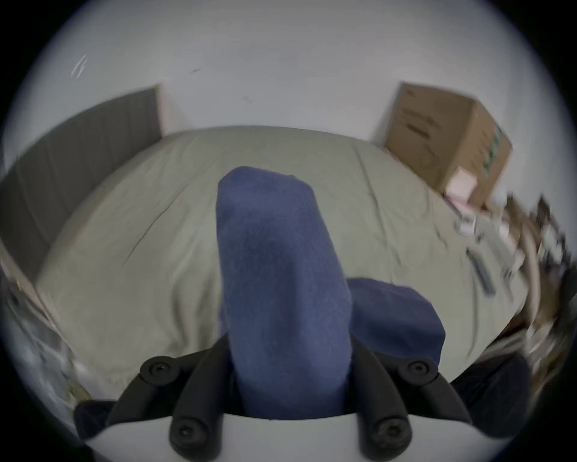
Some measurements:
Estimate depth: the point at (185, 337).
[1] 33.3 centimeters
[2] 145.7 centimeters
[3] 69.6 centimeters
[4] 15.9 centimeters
[4] 15.9 centimeters
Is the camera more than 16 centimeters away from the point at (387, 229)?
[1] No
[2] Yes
[2] Yes
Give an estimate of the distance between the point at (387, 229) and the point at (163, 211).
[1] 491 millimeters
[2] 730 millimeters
[1] 491 millimeters
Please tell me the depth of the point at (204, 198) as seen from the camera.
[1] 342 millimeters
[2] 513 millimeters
[1] 342 millimeters
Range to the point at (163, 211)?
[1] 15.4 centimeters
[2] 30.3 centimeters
[2] 30.3 centimeters
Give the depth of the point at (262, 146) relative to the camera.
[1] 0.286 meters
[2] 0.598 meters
[2] 0.598 meters
